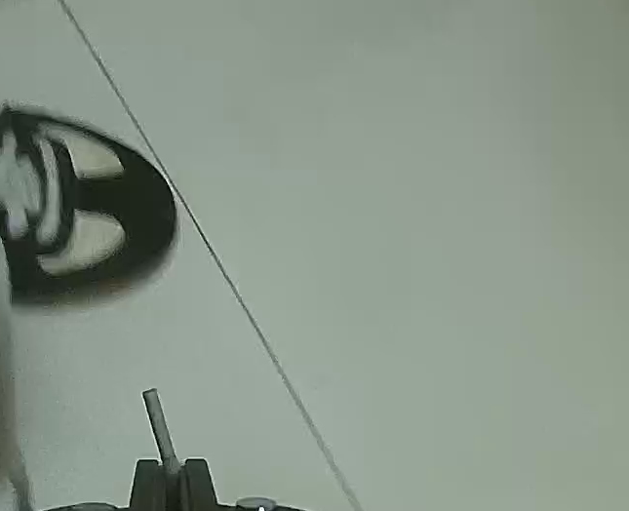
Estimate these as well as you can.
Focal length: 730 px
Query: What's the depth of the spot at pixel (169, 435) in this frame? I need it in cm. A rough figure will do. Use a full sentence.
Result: The range from the camera to the spot at pixel (169, 435) is 38 centimetres.
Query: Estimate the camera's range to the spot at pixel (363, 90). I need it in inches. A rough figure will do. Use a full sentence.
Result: Looking through the camera, the spot at pixel (363, 90) is about 21 inches away.
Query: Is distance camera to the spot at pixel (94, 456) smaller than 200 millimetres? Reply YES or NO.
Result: NO.
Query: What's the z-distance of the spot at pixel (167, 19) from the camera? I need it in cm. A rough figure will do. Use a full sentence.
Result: Seen from the camera, the spot at pixel (167, 19) lies at a depth of 45 centimetres.
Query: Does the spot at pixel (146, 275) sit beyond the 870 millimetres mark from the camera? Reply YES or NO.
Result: NO.
